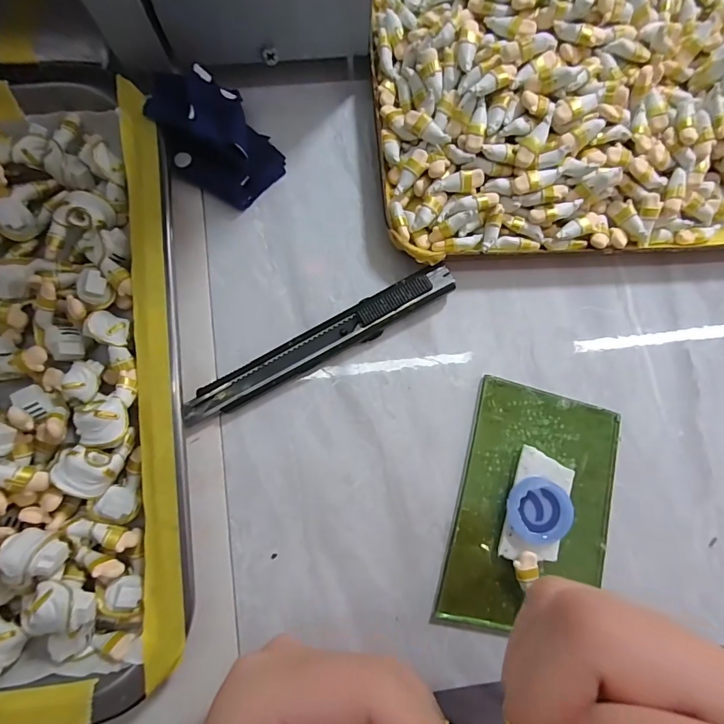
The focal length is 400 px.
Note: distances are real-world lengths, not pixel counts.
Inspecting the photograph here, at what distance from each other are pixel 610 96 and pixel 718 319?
116 mm

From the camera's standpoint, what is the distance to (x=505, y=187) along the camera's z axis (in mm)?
179

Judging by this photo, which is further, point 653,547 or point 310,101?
point 310,101

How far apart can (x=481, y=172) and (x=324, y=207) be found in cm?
7.3

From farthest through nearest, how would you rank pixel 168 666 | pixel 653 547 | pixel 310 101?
1. pixel 310 101
2. pixel 653 547
3. pixel 168 666

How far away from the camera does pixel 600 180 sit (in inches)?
6.75

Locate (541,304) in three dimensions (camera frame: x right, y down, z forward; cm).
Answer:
(8.6, -2.7, 19.2)

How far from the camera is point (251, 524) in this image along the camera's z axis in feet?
0.567

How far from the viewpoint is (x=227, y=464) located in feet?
0.583

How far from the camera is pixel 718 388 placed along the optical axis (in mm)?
188

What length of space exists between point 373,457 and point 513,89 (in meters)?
0.169

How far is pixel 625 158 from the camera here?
17.9 centimetres

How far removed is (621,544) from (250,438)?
17.3cm

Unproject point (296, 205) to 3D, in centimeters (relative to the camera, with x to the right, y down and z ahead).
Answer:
(-3.1, -7.4, 19.6)

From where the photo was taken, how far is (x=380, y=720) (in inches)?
3.80

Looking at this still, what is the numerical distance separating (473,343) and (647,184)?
104mm

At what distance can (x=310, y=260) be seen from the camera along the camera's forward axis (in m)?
0.192

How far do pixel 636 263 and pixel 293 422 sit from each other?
0.182 metres

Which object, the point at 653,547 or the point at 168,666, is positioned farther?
the point at 653,547

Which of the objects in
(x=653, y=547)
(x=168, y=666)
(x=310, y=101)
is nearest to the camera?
(x=168, y=666)

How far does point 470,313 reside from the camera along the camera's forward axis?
0.625 ft

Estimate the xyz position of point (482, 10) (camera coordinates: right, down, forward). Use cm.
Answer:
(5.2, -15.0, 17.9)

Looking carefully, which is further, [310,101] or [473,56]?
[310,101]
